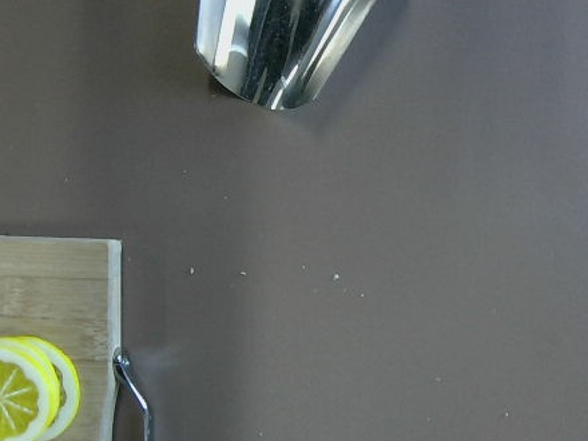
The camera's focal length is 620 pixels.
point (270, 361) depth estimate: 345 millimeters.
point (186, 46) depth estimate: 342 millimeters.
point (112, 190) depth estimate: 350 millimeters.
